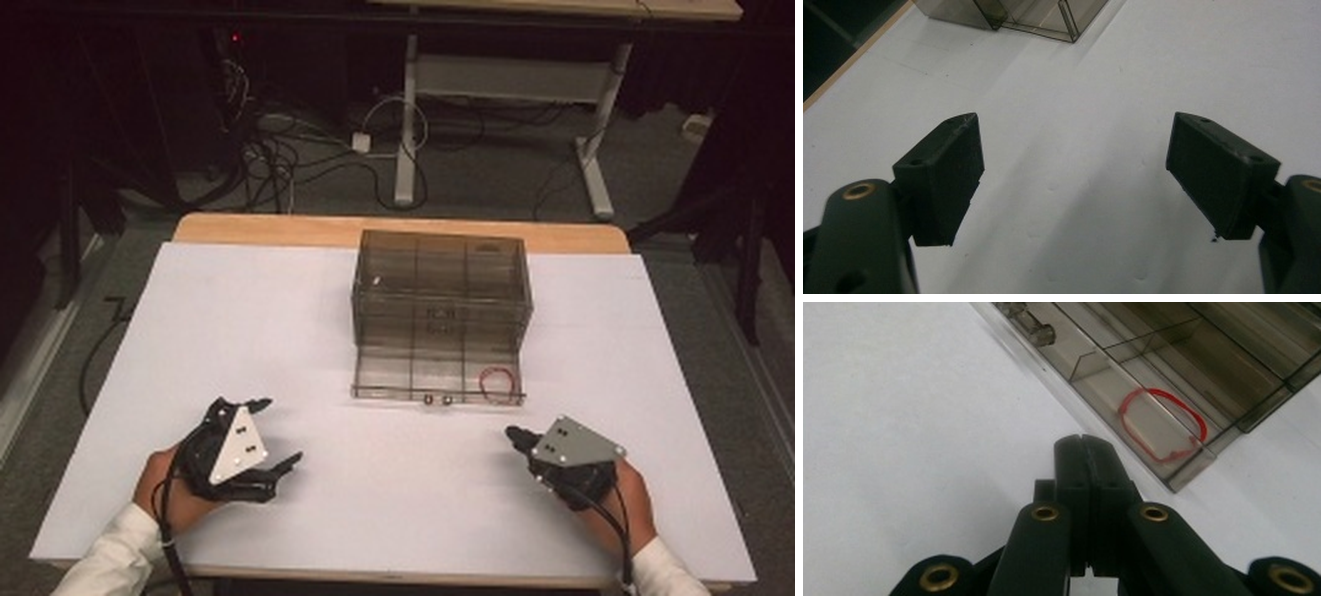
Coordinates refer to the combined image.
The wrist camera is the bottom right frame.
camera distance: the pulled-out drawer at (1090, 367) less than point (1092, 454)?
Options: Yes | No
No
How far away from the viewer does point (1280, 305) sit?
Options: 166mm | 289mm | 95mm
166mm
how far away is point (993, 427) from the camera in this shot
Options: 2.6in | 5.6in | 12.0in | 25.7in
5.6in
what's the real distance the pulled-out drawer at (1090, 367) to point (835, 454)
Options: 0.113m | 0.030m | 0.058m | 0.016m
0.113m
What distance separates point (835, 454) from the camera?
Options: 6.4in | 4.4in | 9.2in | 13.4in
4.4in
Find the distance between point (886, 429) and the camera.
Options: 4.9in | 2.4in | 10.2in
4.9in
